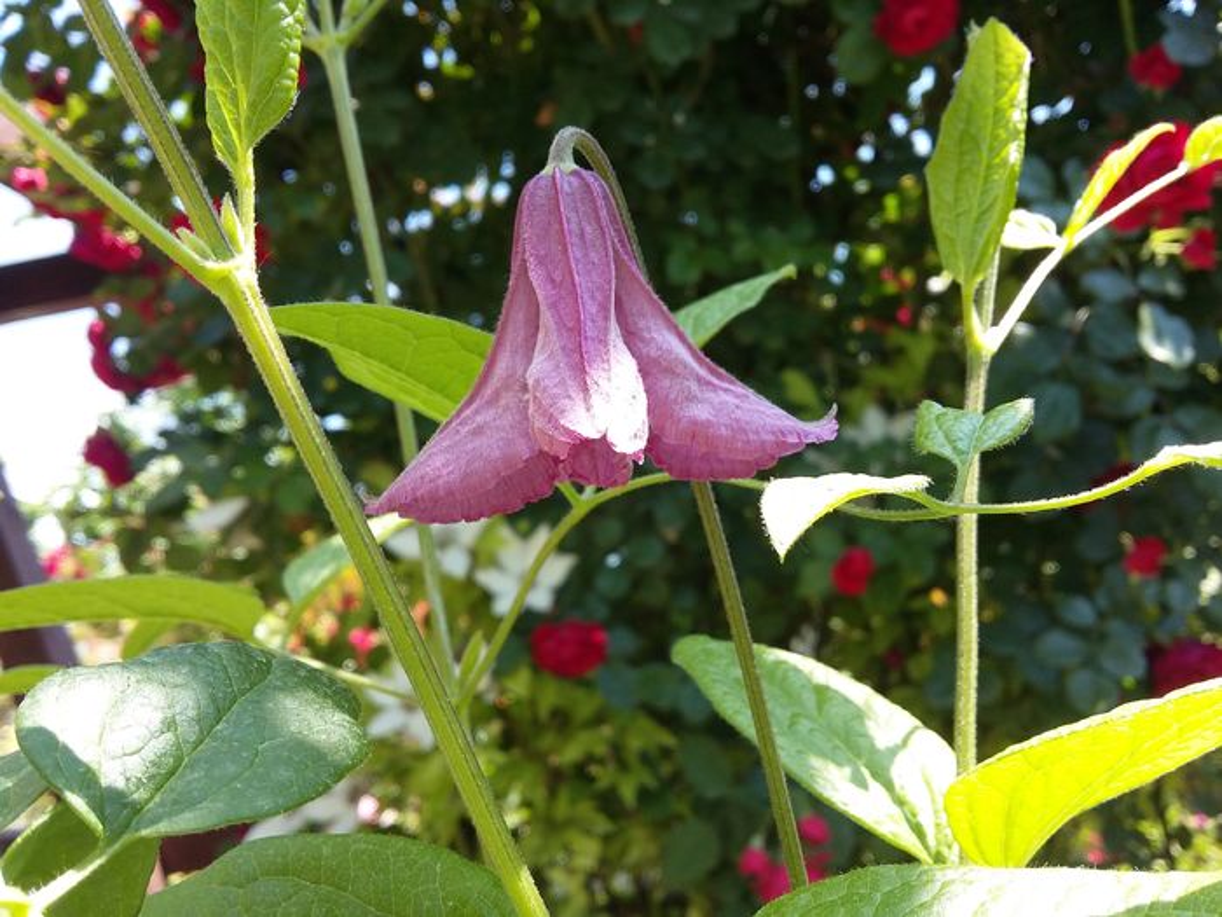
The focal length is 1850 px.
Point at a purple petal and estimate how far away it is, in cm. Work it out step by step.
Position in the image: (578, 322)
Edges: (557, 168), (603, 479)
Apparent size = √((603 - 557)² + (479 - 168)²) = 314 px
Actual size ≈ 4.2 cm
Distance = focal length × actual size / apparent size = 1850 × 4.2 / 314 = 24.7 cm
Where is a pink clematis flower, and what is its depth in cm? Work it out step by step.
Position in the image: (585, 378)
Edges: (369, 507), (686, 336)
Apparent size = √((686 - 369)² + (507 - 336)²) = 360 px
Actual size ≈ 4.8 cm
Distance = focal length × actual size / apparent size = 1850 × 4.8 / 360 = 24.7 cm
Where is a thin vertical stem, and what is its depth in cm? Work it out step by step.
Position in the image: (969, 540)
Edges: (959, 771), (994, 257)
Apparent size = √((994 - 959)² + (771 - 257)²) = 515 px
Actual size ≈ 7.4 cm
Distance = focal length × actual size / apparent size = 1850 × 7.4 / 515 = 26.6 cm
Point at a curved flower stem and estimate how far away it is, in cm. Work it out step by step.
Position in the image: (716, 547)
Edges: (585, 133), (805, 882)
Apparent size = √((805 - 585)² + (882 - 133)²) = 781 px
Actual size ≈ 10.7 cm
Distance = focal length × actual size / apparent size = 1850 × 10.7 / 781 = 25.3 cm
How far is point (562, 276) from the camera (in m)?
0.254
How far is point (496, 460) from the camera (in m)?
0.235
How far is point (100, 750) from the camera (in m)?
0.202
